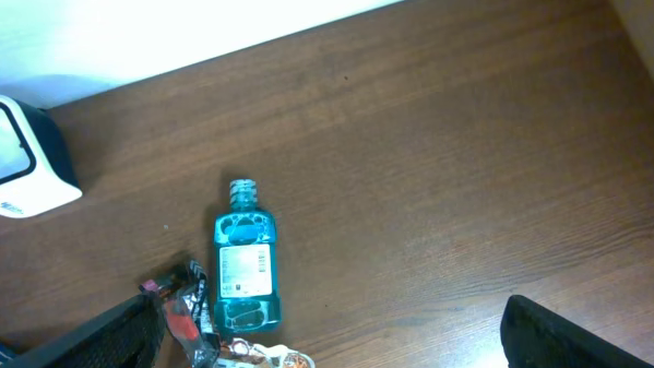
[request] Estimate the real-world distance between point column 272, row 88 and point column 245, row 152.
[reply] 0.096 m
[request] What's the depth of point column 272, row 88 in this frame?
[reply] 0.486 m
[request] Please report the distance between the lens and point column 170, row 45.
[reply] 0.449 m
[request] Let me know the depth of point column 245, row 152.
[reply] 0.469 m
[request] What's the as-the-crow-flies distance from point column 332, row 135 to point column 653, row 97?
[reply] 0.452 m
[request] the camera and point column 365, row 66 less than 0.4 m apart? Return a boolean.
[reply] False
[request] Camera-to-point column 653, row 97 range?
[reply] 0.484 m
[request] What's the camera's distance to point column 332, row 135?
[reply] 0.473 m
